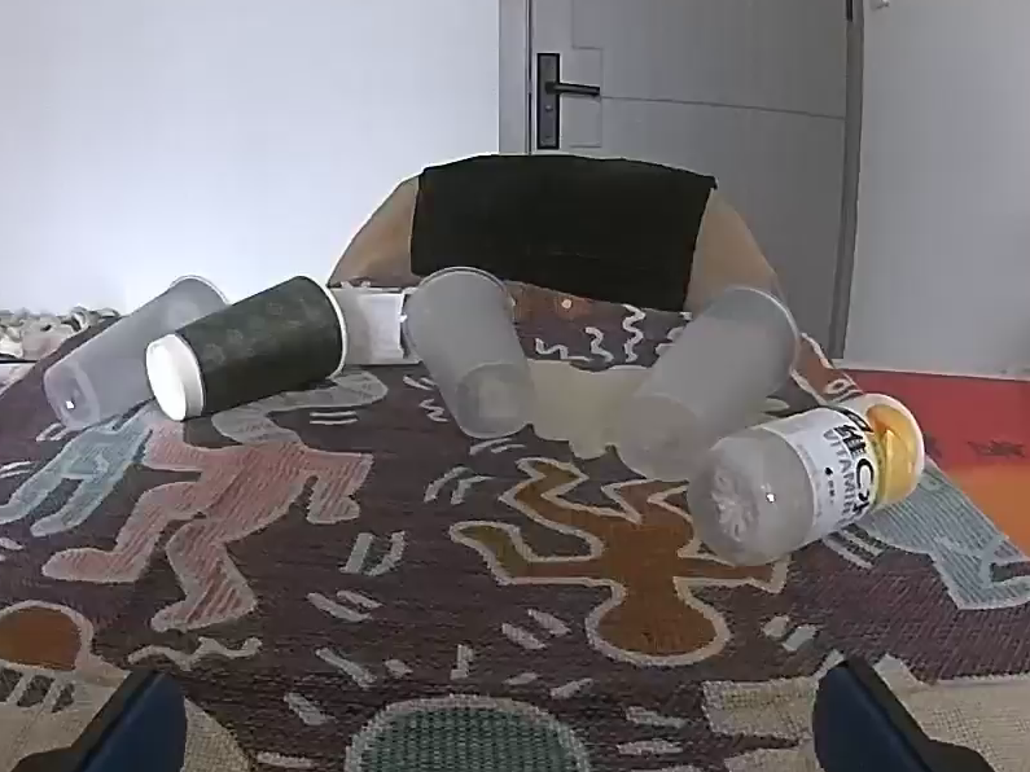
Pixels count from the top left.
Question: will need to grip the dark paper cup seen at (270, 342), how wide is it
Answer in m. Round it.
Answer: 0.07 meters wide.

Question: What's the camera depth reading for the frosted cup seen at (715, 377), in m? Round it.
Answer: I'd say 0.46 meters.

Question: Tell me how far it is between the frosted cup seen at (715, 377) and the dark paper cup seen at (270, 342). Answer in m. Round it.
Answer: About 0.31 meters, straight-line.

